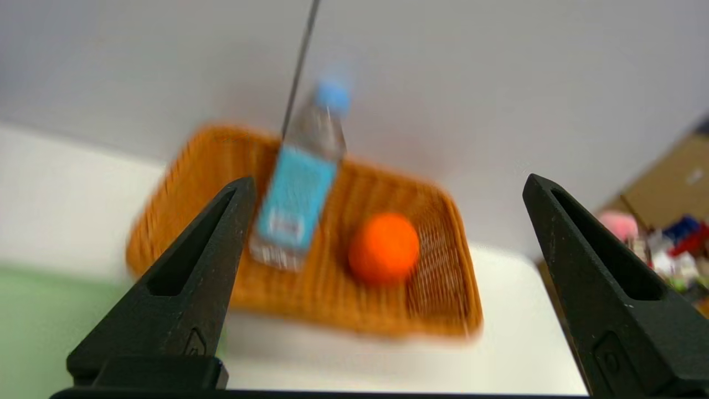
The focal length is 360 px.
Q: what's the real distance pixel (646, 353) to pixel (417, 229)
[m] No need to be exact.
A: 0.38
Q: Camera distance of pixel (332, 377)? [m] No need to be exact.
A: 0.33
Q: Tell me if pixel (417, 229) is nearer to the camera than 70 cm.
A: yep
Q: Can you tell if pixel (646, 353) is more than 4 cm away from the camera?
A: yep
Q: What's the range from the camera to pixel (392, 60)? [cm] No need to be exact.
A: 34
